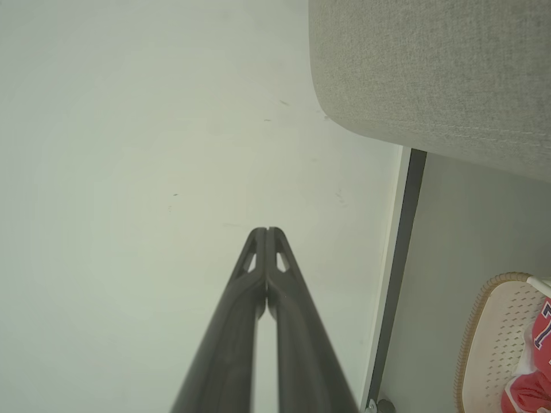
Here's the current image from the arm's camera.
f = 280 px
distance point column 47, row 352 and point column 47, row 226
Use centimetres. 39.8 centimetres
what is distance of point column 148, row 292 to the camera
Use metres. 0.703 metres
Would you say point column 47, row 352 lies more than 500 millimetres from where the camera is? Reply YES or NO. YES
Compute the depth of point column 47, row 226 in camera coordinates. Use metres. 0.604 metres
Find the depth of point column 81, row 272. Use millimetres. 653 millimetres
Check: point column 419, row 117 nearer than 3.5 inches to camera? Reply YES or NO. NO
